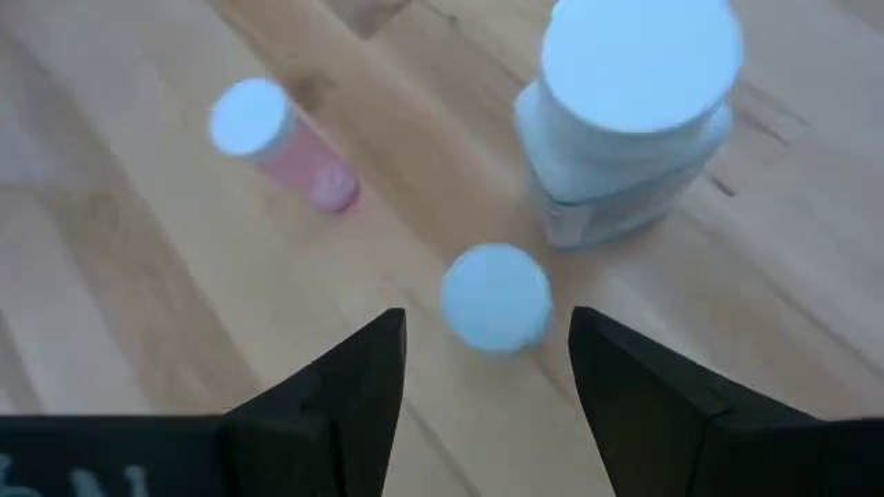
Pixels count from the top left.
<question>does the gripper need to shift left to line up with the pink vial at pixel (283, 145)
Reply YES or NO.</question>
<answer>YES</answer>
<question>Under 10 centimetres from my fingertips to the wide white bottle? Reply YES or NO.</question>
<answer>YES</answer>
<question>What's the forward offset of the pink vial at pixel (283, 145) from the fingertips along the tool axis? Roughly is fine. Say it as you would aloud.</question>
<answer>five centimetres</answer>
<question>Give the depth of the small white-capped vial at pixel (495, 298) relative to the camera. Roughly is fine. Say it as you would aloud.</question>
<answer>eleven centimetres</answer>
